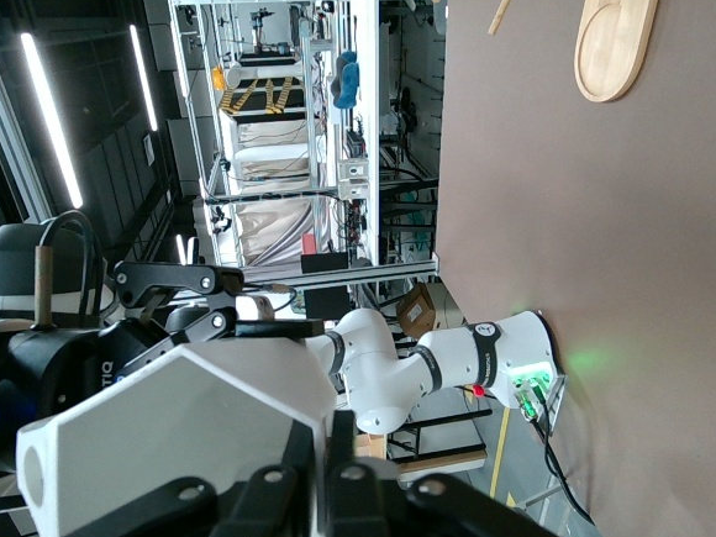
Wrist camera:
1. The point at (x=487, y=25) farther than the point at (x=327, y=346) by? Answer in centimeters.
19.3
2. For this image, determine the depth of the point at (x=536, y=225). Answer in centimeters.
97.1
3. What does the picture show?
A sideways view of a robotics workspace, with a gripper in the foreground, a white robot arm, a brown surface holding a wooden tray, and metal frames with equipment behind.
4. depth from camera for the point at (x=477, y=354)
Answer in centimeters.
93.5
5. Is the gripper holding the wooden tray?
No, the wooden tray is lying on the brown surface away from the gripper.
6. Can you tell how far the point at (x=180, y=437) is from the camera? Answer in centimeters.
15.2
